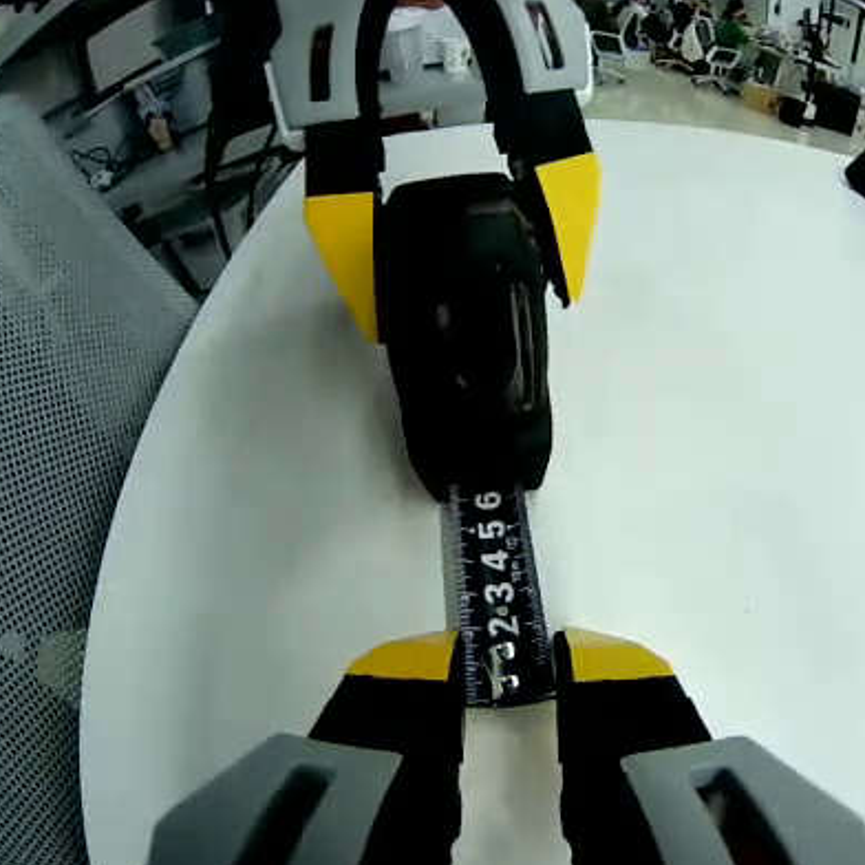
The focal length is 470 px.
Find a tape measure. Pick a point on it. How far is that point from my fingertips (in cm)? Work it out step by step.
Where the fingertips would meet: at (511, 627), depth ≈ 12.5 cm
Tape measure: at (490, 539), depth ≈ 13.2 cm
Forward = object depth - fingertip depth = 13.2 - 12.5 = 0.7 cm
Right of the fingertips ≈ -0.6 cm
Down from the fingertips ≈ -2.5 cm
Distance = √(forward² + right² + down²) = √(0.7² + (-0.6)² + (-2.5)²) = 2.7 cm
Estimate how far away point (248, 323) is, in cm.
22.7
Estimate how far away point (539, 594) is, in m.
0.12
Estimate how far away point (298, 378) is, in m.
0.20
